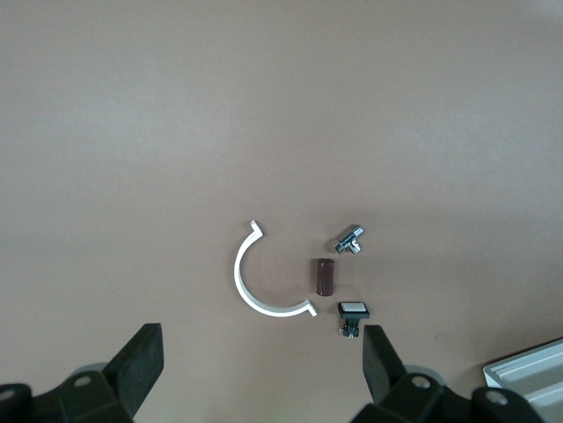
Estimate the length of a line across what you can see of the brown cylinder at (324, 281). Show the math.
True span ~ 6.4 cm
Endpoints: (324, 295), (326, 259)
Span in pixels = sqrt((326 - 324)**2 + (295 - 259)**2) = 36 px
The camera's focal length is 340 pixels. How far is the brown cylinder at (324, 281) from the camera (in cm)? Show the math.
Distance from the camera = focal length * true span / span in pixels = 340 * 6.4 / 36 = 60.4 cm
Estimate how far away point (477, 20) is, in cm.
55.9
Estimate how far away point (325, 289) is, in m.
0.592
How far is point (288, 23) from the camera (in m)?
0.546
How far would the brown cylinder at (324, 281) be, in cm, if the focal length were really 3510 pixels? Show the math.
Distance from the camera = focal length * true span / span in pixels = 3510 * 6.4 / 36 = 624.0 cm
